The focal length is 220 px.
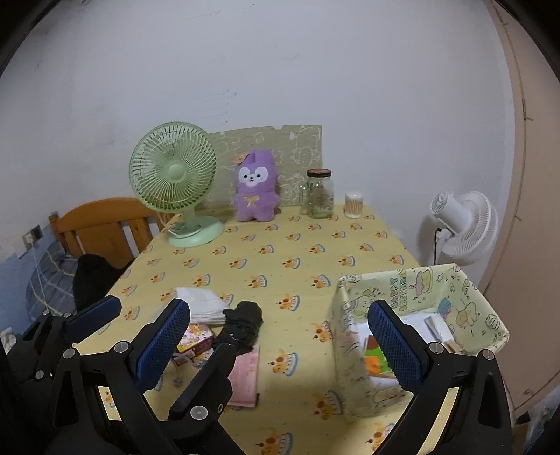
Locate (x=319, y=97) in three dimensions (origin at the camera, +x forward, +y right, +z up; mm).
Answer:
(563, 128, 448)

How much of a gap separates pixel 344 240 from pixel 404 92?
58.3 centimetres

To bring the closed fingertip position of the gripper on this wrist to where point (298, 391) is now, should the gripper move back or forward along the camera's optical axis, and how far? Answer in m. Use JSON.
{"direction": "forward", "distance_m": 0.084}

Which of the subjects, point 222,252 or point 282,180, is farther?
point 282,180

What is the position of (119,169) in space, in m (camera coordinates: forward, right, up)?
(0.660, -0.640, 0.285)

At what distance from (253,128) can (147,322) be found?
607mm

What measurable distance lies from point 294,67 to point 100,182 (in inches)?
35.04

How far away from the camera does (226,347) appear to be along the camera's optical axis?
0.327 feet

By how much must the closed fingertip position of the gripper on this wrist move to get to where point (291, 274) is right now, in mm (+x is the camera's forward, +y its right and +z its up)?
(290, 25, -30)

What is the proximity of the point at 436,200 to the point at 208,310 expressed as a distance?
29.89 inches

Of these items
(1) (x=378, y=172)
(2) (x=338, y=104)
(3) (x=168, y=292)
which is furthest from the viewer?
(1) (x=378, y=172)

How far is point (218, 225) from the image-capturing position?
61.3 cm

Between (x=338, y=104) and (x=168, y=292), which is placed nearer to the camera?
(x=168, y=292)

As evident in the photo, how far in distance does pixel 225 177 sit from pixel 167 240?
28.4 centimetres

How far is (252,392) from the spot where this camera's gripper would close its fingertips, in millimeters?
169

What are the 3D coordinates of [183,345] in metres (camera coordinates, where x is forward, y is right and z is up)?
(0.252, -0.132, -0.146)

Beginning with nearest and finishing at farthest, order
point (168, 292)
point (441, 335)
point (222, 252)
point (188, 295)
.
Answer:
point (441, 335), point (188, 295), point (168, 292), point (222, 252)

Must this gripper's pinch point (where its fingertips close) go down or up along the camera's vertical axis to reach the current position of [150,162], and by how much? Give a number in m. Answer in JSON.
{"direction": "up", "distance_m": 0.206}

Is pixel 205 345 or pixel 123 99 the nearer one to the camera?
pixel 205 345

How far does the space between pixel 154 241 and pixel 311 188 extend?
50.0 centimetres

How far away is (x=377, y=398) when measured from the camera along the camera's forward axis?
0.117m

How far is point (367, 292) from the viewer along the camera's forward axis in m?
0.252

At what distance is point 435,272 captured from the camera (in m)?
0.241

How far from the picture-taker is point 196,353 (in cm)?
25.7

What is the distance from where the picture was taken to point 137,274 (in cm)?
44.1

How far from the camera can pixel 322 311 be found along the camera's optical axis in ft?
1.077

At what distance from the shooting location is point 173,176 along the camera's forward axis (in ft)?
1.346
